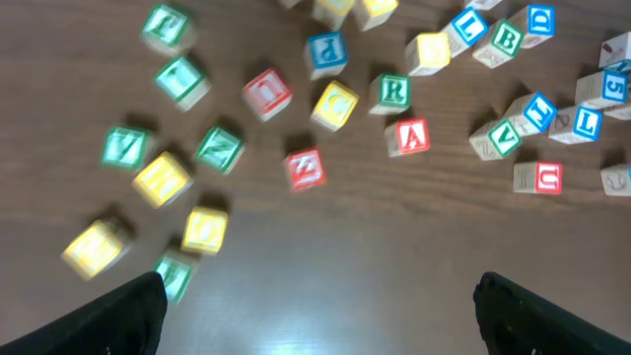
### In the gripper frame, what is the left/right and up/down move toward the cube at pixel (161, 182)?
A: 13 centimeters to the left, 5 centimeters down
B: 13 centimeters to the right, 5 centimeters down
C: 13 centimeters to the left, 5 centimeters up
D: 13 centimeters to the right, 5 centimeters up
A: 13 centimeters to the left, 5 centimeters down

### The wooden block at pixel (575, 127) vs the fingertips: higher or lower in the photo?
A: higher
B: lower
A: higher

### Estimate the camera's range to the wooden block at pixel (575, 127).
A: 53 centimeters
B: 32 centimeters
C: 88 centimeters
B: 32 centimeters

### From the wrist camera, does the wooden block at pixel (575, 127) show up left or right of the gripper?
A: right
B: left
A: right

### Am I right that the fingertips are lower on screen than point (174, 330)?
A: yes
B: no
B: no

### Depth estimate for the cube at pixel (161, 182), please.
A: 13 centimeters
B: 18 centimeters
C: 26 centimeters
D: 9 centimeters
C: 26 centimeters

